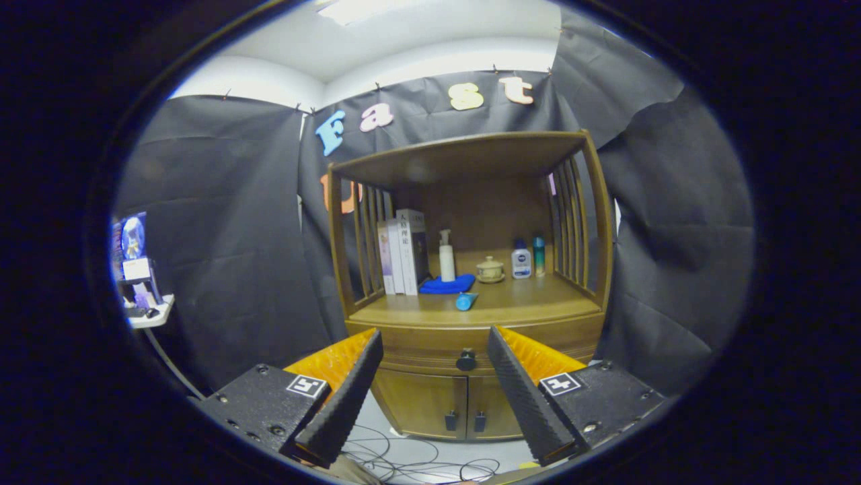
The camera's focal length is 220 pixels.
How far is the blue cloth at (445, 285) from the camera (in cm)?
65.2
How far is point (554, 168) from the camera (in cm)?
51.1
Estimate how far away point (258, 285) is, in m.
0.76
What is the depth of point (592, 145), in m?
0.29
